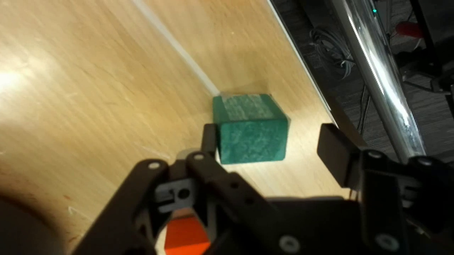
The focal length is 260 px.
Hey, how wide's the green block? 4.0 cm
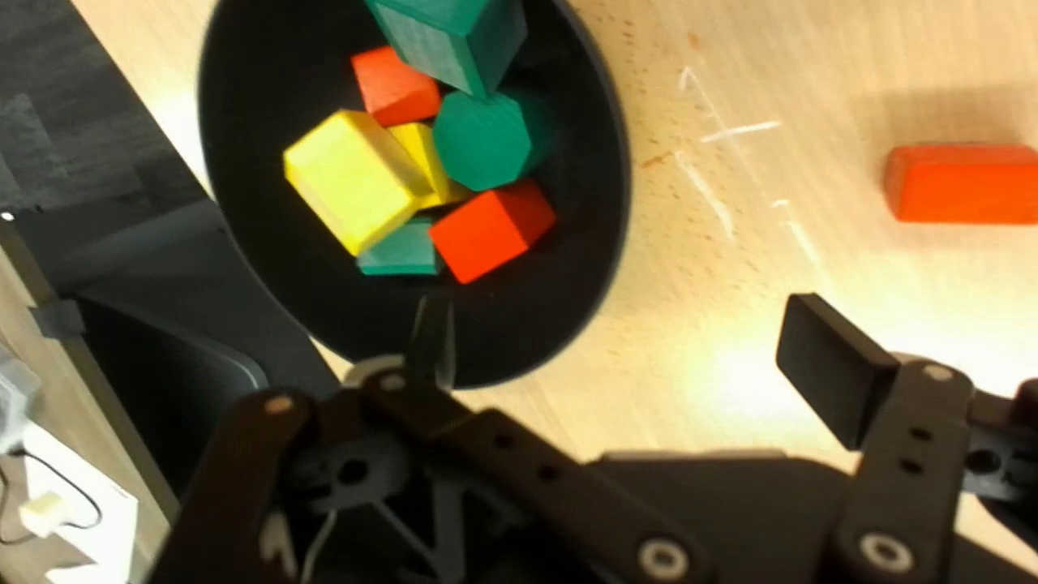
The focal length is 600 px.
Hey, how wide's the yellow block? 4.1 cm
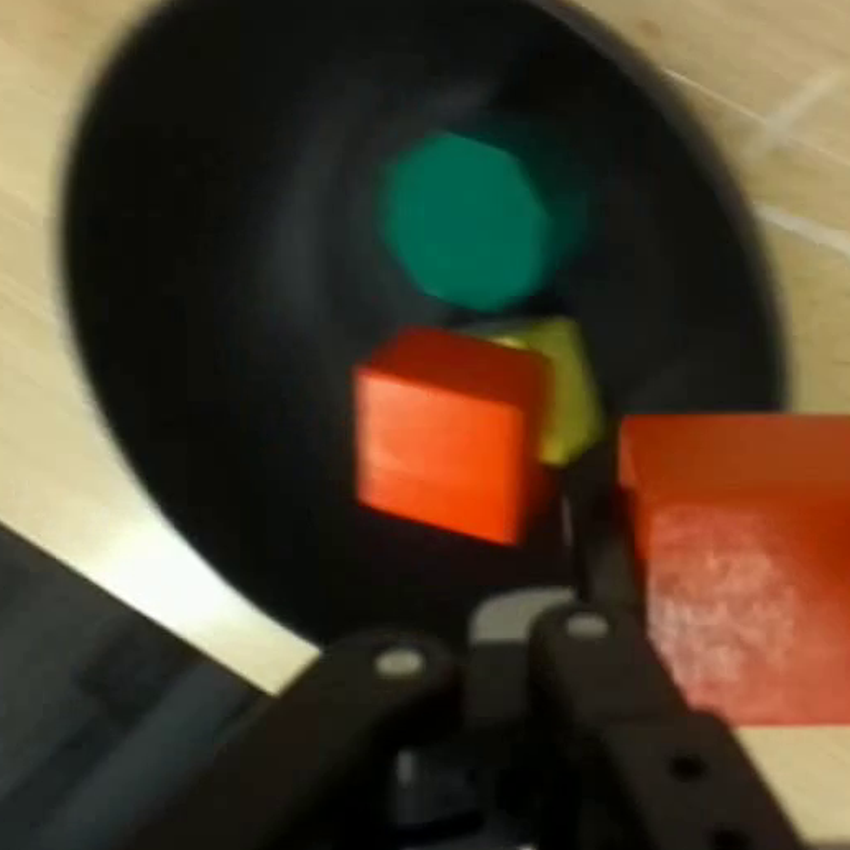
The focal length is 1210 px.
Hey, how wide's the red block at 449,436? 4.2 cm
